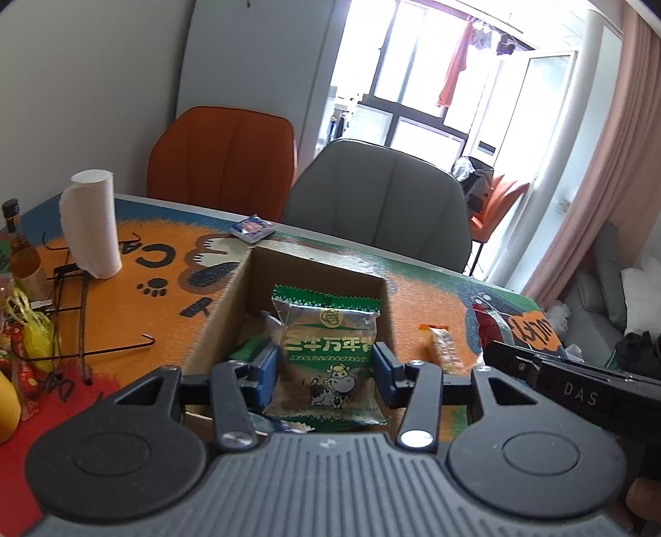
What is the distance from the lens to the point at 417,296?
502 millimetres

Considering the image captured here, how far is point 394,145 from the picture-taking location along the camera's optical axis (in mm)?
2959

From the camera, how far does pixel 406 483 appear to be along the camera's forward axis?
4.6cm

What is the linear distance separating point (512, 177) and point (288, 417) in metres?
2.189

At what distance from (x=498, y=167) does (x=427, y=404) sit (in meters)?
2.605

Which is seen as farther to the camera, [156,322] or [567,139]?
[567,139]

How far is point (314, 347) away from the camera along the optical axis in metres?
0.142

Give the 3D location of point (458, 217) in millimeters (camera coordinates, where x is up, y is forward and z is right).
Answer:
(149, 704, 326)

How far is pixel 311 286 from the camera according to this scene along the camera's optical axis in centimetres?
33.6

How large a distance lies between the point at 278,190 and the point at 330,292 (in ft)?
1.871

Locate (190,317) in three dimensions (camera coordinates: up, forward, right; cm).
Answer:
(-4.9, 34.4, -16.5)

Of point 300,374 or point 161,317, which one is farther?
point 161,317

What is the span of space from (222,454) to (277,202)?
2.719ft

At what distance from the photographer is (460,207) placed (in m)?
0.703

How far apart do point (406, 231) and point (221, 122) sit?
0.629m

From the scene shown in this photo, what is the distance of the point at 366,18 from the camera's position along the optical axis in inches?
86.90

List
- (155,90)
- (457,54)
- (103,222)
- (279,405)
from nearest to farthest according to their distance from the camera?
(279,405) → (103,222) → (155,90) → (457,54)

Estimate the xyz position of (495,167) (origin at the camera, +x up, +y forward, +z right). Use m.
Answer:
(0.906, 2.146, 1.385)

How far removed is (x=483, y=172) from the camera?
1.701 m

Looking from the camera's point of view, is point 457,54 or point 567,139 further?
point 457,54

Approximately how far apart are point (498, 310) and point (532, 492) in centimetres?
57.7

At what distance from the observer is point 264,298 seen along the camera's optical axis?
1.125 ft

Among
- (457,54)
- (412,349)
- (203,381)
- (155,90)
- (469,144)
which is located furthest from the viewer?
(469,144)
